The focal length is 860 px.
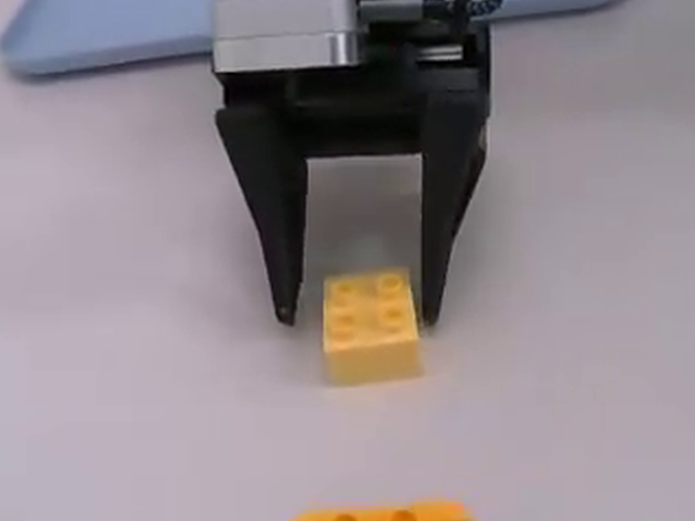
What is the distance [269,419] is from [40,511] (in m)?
0.077

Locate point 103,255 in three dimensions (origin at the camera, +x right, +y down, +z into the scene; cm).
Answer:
(-10.4, -0.3, 37.3)

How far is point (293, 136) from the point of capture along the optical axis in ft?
1.006

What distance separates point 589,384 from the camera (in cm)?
28.8

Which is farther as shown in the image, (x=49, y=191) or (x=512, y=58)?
(x=512, y=58)

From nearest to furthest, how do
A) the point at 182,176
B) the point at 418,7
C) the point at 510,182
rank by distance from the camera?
the point at 418,7
the point at 510,182
the point at 182,176

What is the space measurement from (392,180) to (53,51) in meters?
0.235

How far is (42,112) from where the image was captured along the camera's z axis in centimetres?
47.0

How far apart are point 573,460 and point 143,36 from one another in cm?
37.1

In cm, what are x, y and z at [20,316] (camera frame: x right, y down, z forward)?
(-13.1, 2.2, 35.2)

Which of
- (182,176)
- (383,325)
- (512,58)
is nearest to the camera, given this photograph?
(383,325)

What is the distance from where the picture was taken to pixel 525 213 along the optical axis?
357 millimetres

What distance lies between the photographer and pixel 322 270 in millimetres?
349

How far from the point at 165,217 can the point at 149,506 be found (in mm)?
147

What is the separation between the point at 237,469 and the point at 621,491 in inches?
4.76

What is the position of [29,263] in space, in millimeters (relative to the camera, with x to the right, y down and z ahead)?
(-137, 1, 376)

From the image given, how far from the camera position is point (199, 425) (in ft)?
0.978

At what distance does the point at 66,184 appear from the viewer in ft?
1.364

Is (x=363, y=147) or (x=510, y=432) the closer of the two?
(x=510, y=432)

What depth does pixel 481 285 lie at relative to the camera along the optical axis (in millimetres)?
329

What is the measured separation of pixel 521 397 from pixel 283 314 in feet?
0.298

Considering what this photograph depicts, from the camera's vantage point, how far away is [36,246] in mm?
385

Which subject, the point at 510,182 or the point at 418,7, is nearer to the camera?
the point at 418,7
